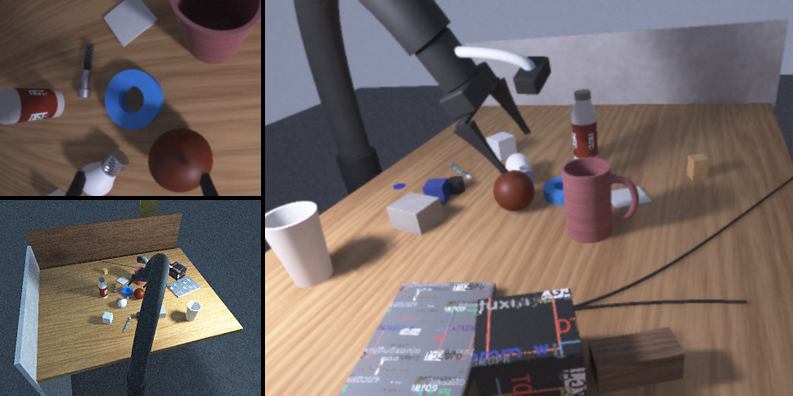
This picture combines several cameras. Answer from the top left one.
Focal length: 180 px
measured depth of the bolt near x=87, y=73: 24 centimetres
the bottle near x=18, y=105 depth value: 19 centimetres
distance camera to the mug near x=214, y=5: 16 centimetres
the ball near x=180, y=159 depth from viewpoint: 14 centimetres
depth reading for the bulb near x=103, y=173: 20 centimetres
